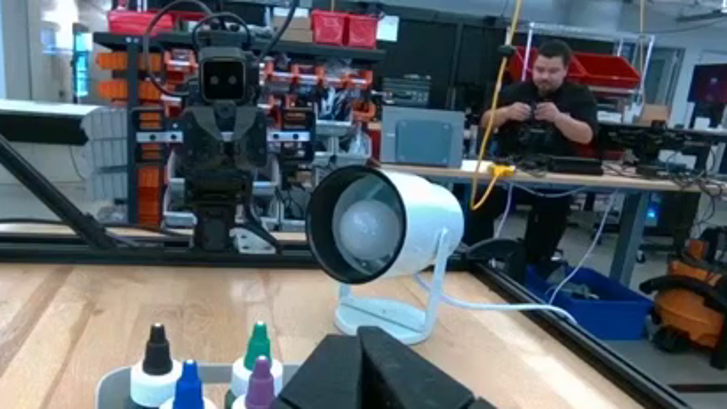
In this image, the depth of the spot at pixel (667, 81) is roughly 5.2 metres.
The distance separating the spot at pixel (353, 94) and the spot at pixel (637, 316) is roughly 1.6 metres.
When the spot at pixel (436, 376) and the spot at pixel (44, 62) are compared by distance to the camera, the closer is the spot at pixel (436, 376).
Compared with the spot at pixel (353, 94), the spot at pixel (637, 316) is farther from the lens by 0.4 metres.
The photo places the spot at pixel (556, 323) at a depth of 0.6 metres.
The direct distance between the spot at pixel (667, 81) and the spot at pixel (329, 374) works out to 5.8 metres.
